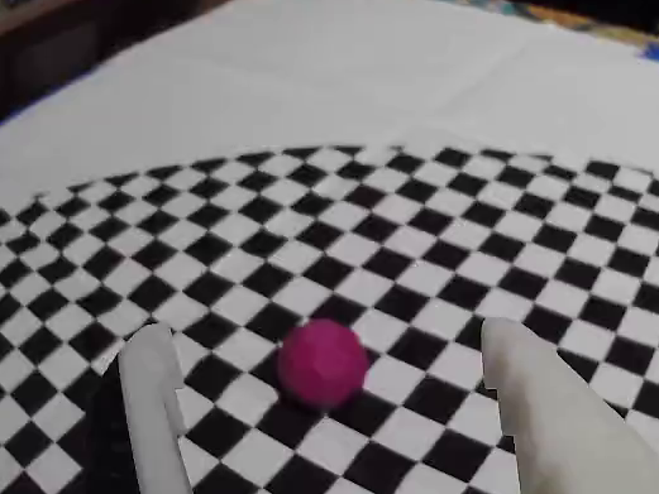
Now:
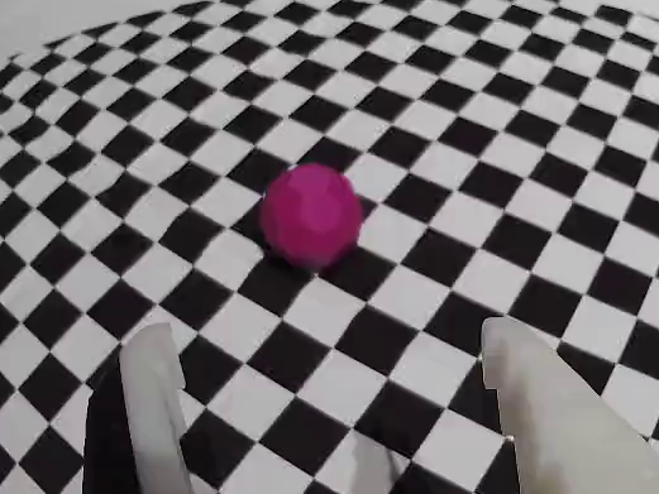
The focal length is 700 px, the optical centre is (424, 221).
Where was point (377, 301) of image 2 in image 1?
[380, 437]
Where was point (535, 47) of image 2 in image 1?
[527, 206]
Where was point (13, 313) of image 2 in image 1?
[46, 433]
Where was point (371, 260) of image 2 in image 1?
[375, 403]
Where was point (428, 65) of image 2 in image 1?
[428, 226]
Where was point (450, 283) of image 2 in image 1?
[446, 422]
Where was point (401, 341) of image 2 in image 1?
[401, 471]
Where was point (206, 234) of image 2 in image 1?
[227, 376]
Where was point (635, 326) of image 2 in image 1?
hidden
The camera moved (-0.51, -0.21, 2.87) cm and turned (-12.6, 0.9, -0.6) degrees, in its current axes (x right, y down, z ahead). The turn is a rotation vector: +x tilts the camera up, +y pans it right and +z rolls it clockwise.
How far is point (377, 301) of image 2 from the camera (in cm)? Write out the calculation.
Same point in image 1: (380, 437)
Lens distortion: too large to triangulate
Depth ~ 22.7 cm
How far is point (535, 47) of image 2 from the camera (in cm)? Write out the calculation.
Same point in image 1: (527, 206)
Lens distortion: too large to triangulate
Depth ~ 32.8 cm
